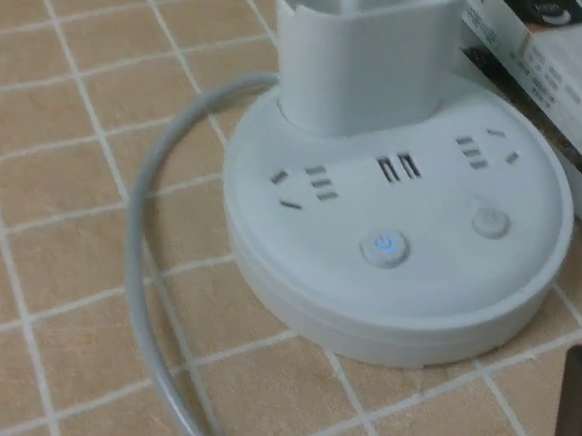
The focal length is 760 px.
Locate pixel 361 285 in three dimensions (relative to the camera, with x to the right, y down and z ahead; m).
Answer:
(0.024, 0.023, 0.264)

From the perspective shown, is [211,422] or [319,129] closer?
[211,422]

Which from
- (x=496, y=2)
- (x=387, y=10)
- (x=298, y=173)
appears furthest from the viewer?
(x=496, y=2)

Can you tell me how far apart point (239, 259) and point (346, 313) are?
0.187 feet

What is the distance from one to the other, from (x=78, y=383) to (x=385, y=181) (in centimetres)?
13.3

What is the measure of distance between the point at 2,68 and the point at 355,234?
0.20 metres

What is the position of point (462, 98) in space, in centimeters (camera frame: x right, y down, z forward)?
(7.3, -5.1, 32.2)

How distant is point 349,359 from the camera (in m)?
0.28

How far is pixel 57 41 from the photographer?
0.39m

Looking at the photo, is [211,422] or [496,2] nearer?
[211,422]

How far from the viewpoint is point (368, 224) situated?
0.28m

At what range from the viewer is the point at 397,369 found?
0.28 metres

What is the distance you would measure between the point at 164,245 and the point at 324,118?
0.08m

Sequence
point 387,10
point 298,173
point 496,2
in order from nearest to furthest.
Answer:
point 387,10, point 298,173, point 496,2

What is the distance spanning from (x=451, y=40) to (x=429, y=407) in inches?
5.34

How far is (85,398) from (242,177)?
0.317 ft

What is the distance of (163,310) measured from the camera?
0.29m

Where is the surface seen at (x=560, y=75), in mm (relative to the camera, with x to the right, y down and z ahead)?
(117, -62, 325)

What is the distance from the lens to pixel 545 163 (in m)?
0.30

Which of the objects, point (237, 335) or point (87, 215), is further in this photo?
point (87, 215)

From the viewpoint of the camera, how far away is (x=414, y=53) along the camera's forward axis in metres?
0.28

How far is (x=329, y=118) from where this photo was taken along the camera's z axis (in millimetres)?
297

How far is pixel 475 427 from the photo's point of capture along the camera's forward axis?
0.866 feet
